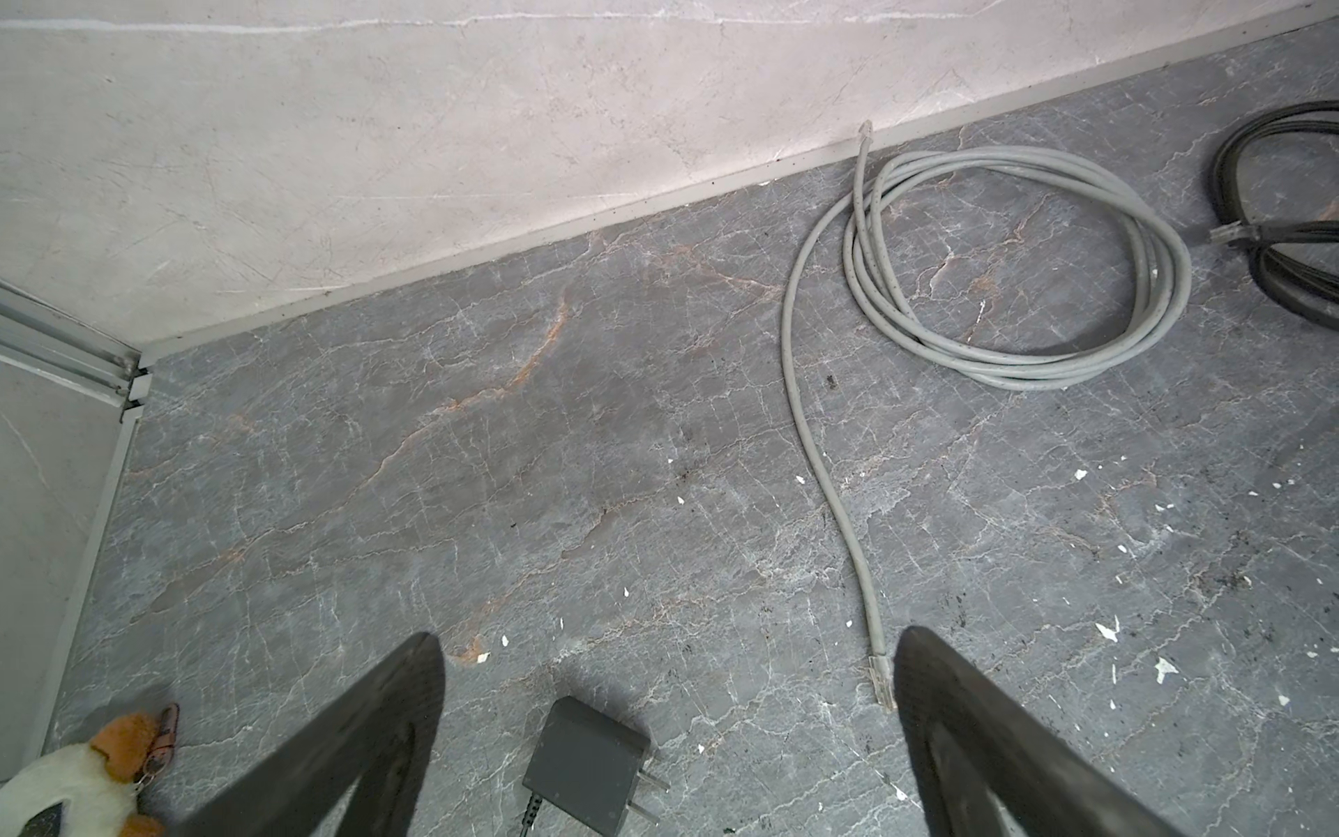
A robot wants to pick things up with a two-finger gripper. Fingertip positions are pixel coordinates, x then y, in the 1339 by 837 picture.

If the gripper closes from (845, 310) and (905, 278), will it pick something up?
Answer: Yes

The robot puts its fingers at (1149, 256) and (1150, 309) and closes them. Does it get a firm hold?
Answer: No

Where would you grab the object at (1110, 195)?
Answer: [[822, 239], [909, 242]]

